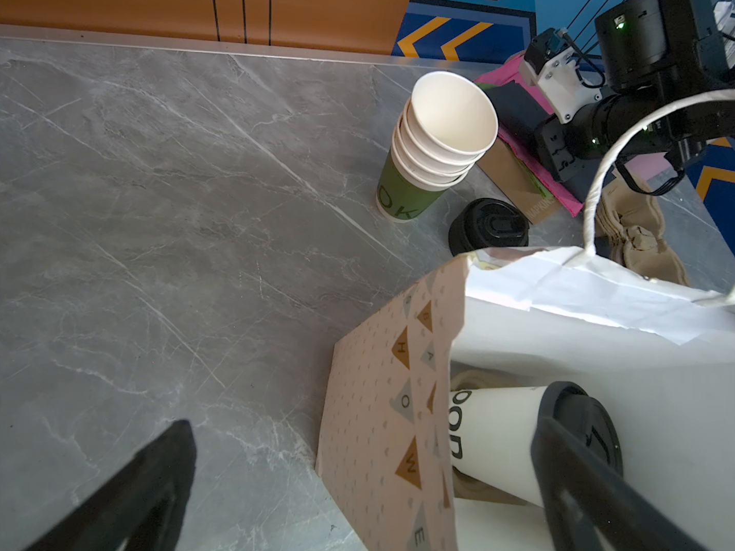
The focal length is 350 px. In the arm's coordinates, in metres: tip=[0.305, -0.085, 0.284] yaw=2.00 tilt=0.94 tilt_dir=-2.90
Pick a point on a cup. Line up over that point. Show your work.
Cup: at (403, 194)
Spot straight below the gripper: (290, 427)
Gap right in the image: about 0.100 m
Gap up in the image: about 0.215 m
Image right, in the arm's axes = (cos(yaw), sin(yaw)) = (cos(2.00), sin(2.00)) = (-0.416, 0.909)
Image up, in the arm's axes = (-sin(yaw), cos(yaw)) = (-0.909, -0.416)
Move = gap right * image right + gap up * image up = 0.100 * (-0.416, 0.909) + 0.215 * (-0.909, -0.416) = (-0.237, 0.001) m
Goal = tip + move = (0.305, -0.085) + (-0.237, 0.001) = (0.068, -0.084) m
Distance to move = sqrt((-0.237)^2 + 0.001^2) = 0.237 m
Already lined up (within 0.02 m)? 0.237 >= 0.02, so no
